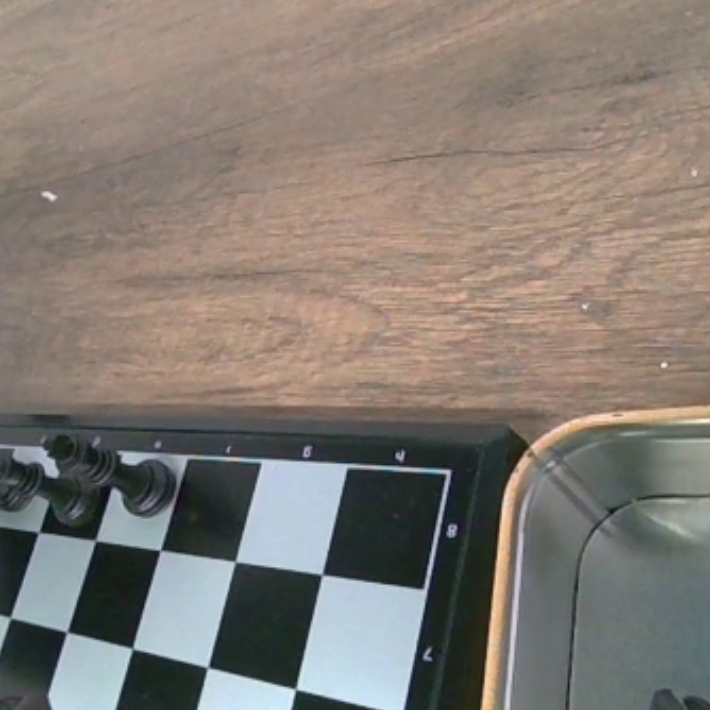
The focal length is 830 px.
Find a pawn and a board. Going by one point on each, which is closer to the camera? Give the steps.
Pawn: pixel (143, 481), depth: about 26.7 cm
Board: pixel (251, 655), depth: about 23.4 cm
Compare the depths: 23.4 < 26.7
Answer: board
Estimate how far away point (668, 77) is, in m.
0.251
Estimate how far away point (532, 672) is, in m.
0.170
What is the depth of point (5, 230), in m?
0.431
